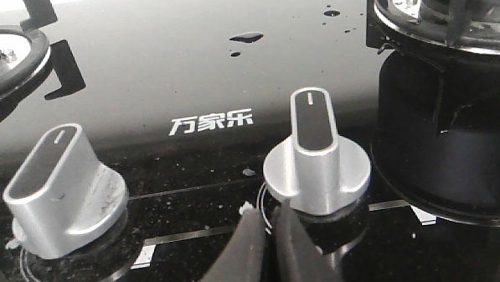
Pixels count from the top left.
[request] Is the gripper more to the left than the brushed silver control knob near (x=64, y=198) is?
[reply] no
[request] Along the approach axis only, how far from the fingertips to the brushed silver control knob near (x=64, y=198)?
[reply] Measured along the approach axis, the fingertips are short of the brushed silver control knob near (x=64, y=198) by 1.2 inches.
